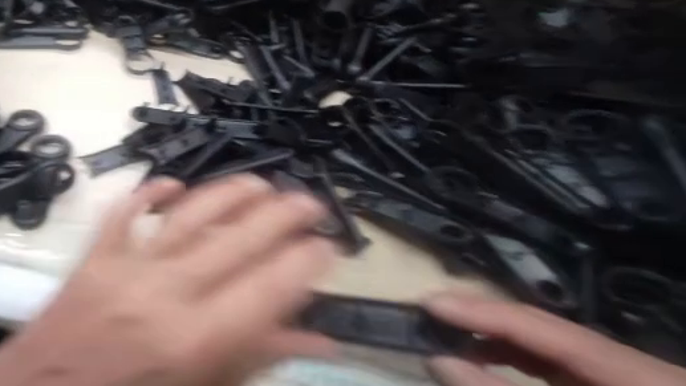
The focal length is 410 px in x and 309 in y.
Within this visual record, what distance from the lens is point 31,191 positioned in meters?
0.225

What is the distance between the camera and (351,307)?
22.1cm

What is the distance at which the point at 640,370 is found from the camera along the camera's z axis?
0.667 feet

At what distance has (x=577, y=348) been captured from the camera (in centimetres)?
20.5

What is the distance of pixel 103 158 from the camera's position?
0.915ft

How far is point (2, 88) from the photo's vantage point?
0.271m

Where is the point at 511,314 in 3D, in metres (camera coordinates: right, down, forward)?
(0.052, 0.054, 0.210)

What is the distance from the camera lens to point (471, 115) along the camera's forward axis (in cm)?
40.4

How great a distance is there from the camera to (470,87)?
0.463 metres

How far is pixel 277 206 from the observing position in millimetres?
177
